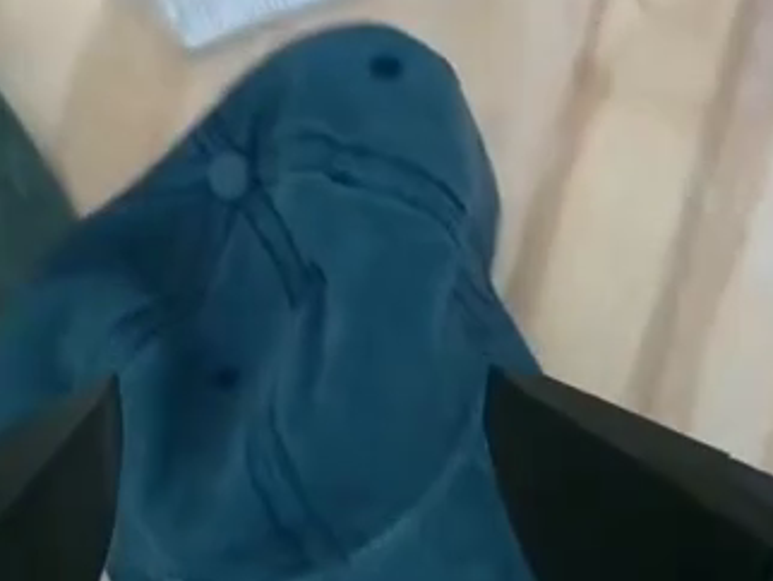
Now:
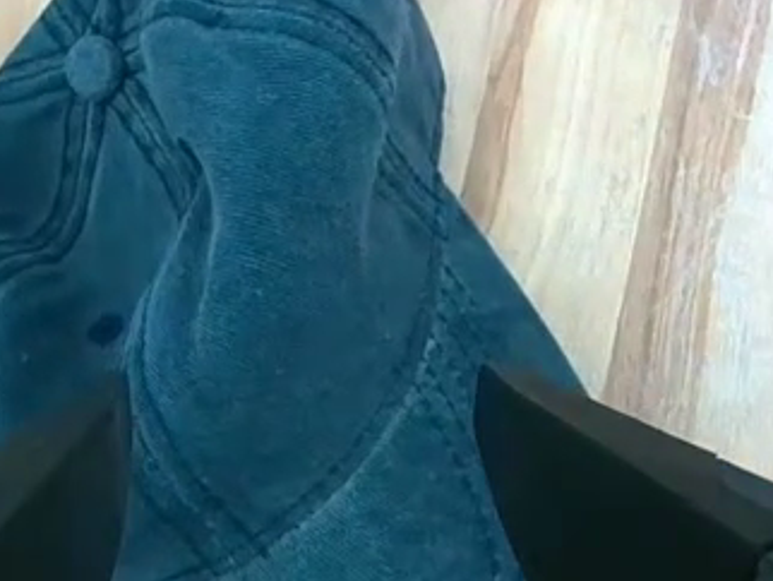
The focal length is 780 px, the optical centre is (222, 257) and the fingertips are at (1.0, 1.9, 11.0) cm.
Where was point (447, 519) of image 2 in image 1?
[484, 546]
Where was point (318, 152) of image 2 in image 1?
[410, 281]
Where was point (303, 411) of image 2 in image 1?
[386, 461]
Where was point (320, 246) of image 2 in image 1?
[406, 344]
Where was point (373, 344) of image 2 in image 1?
[438, 415]
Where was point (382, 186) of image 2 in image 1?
[452, 301]
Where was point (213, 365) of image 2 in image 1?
[327, 425]
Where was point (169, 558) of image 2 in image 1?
[280, 559]
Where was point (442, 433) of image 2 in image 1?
[484, 483]
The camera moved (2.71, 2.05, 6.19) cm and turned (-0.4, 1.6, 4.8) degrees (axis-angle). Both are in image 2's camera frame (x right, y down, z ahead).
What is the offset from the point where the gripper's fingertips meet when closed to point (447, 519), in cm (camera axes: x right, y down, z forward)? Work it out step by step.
In image 1: (484, 546)
Lens distortion: small, but the shift is too small to rely on once the turn is undone
Estimated depth ≈ 15.8 cm
Right of the camera = (x - centre x) × depth / focal length = (447 - 222) × 15.8 / 780 = 4.6 cm
Down from the camera = (y - centre y) × depth / focal length = (519 - 257) × 15.8 / 780 = 5.3 cm
From the fingertips = (right, down, depth) - fingertips = (4.6, 5.3, 15.8) - (1.0, 1.9, 11.0) = (3.6, 3.4, 4.8) cm
Would closing now pinch that exact spot? no
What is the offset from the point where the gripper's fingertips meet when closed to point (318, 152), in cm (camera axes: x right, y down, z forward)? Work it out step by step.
In image 1: (410, 281)
Lens distortion: small
Corrected for the turn = (410, 281) rotated by (0.4, -1.6, -4.8) degrees = (388, 261)
Disparity in y = 261 - 152 = 109 px
Pixels from centre = 261 - 257 = 4 px
Depth = (focal length × move down - pixels from centre × move ahead) / disparity = (780 × 2.05 - 4 × 6.19) / 109 = (1599 - 24.76) / 109 = 1574.24 / 109 = 14.4 cm
Right of the camera = (x - centre x) × depth / focal length = (318 - 222) × 14.4 / 780 = 1.8 cm
Down from the camera = (y - centre y) × depth / focal length = (152 - 257) × 14.4 / 780 = -1.9 cm
From the fingertips = (right, down, depth) - fingertips = (1.8, -1.9, 14.4) - (1.0, 1.9, 11.0) = (0.8, -3.8, 3.4) cm
Would closing now pinch that exact spot? no
